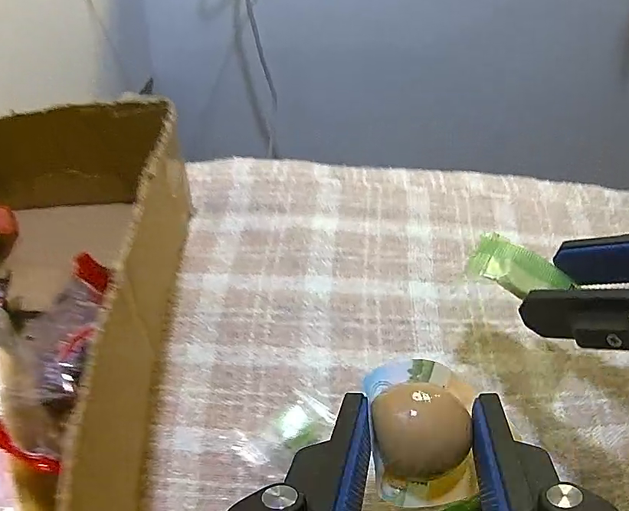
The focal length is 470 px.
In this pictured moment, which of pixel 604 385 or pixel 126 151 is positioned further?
pixel 126 151

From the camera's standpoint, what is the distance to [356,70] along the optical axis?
0.629 meters

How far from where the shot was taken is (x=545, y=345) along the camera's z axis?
192mm

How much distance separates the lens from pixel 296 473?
0.090 m

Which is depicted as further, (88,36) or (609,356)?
(88,36)

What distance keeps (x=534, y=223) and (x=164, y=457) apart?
0.222 m

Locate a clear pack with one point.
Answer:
(421,439)

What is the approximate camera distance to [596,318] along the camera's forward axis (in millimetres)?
121

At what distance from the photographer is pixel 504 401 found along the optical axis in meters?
0.174

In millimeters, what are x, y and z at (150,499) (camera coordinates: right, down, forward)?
(-66, 87, 152)

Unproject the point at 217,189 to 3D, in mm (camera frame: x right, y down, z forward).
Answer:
(-56, -37, 261)

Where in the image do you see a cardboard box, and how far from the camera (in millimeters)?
(125,330), 148 millimeters

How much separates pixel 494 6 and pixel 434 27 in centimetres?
8.8

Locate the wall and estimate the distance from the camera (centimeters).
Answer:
[430,46], 59.0 centimeters

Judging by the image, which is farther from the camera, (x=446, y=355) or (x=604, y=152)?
(x=604, y=152)

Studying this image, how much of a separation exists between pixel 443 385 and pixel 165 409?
0.114 metres

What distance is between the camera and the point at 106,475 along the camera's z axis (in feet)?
0.395

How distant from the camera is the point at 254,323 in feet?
0.667

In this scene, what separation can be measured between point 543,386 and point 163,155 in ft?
0.614

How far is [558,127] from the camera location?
654 mm
